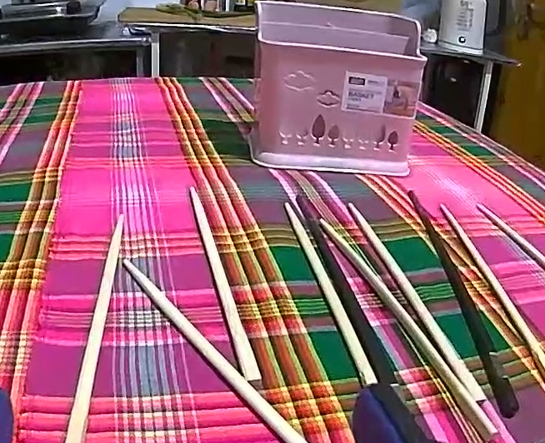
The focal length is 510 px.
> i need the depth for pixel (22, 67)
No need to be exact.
~129 cm
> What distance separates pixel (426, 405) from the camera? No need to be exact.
~22 cm
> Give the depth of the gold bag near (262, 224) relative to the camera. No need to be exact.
Not in the image
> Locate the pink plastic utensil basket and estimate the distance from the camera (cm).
(337, 92), 42 cm
